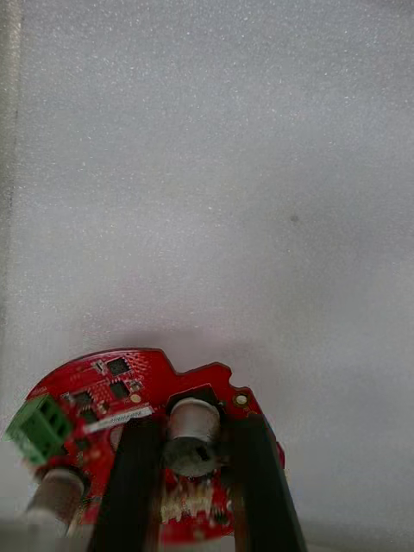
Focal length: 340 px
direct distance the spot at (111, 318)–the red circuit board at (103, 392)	3.0 centimetres
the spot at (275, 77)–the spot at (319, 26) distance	1.9 centimetres
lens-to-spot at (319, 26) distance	10.4 centimetres
